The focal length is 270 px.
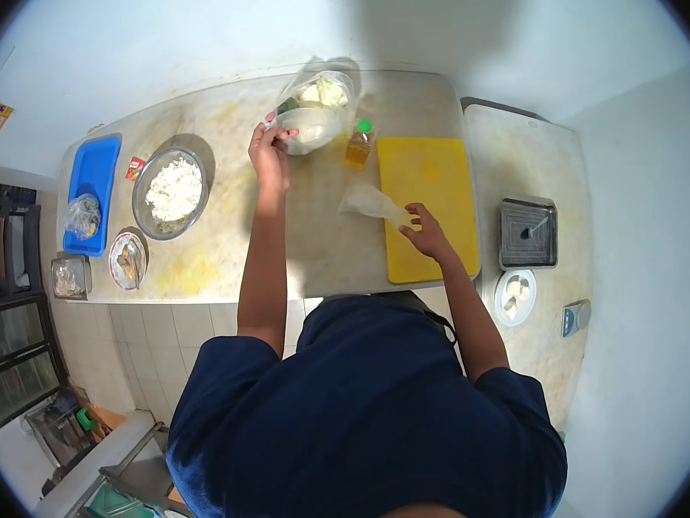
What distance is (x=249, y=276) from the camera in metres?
0.434

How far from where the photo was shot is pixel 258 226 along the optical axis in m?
0.437

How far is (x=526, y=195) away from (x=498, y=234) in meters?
0.226

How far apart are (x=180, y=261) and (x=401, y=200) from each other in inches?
28.33

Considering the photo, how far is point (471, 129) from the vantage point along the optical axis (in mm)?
769

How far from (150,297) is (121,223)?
300 mm

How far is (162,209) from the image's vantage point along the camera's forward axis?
696 mm

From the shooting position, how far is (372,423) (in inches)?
7.80

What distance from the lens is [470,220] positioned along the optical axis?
76.0 centimetres

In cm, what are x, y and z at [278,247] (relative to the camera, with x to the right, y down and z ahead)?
(-11.7, -2.0, 45.7)

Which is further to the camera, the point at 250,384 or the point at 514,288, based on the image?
the point at 514,288

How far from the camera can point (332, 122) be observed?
1.936 ft

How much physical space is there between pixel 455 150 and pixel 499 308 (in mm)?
554

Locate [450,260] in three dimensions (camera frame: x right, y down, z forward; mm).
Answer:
(219, 4, 520)

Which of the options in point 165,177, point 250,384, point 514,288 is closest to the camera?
point 250,384

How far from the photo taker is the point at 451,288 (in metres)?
0.509

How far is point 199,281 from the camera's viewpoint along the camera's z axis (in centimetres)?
74.4

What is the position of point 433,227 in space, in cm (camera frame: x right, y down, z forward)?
(19.3, -6.8, 55.8)

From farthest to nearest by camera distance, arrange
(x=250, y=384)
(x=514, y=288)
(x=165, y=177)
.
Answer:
(x=514, y=288)
(x=165, y=177)
(x=250, y=384)

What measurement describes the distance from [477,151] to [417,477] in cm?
91.3

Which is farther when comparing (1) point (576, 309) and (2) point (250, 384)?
(1) point (576, 309)

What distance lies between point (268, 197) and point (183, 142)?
1.837 ft
